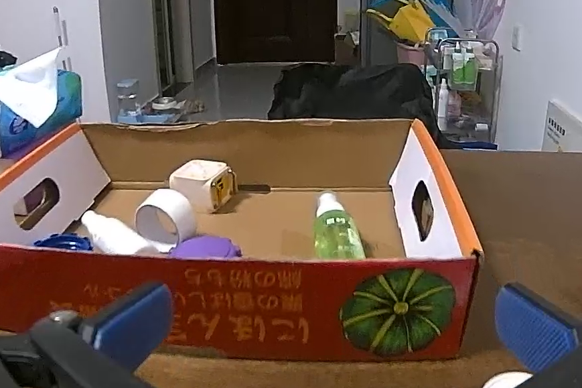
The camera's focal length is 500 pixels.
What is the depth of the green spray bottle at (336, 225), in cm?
34.9
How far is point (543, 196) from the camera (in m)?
0.458
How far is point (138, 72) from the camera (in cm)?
302.3
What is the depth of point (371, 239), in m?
0.385
